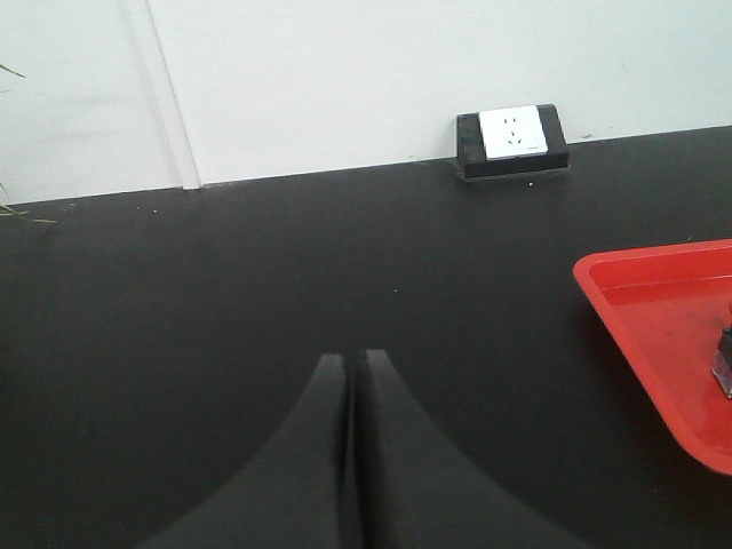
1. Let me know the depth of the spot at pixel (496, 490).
Approx. 6.9 cm
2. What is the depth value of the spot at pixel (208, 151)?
Approx. 89.5 cm
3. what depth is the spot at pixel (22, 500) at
Approx. 43.0 cm
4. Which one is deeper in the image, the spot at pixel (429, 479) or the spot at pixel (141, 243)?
The spot at pixel (141, 243)
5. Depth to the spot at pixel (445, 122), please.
Approx. 87.3 cm
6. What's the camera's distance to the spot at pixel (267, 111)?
Approx. 86.3 cm
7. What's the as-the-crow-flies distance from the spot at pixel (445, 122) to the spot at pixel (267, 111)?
Approx. 27.4 cm
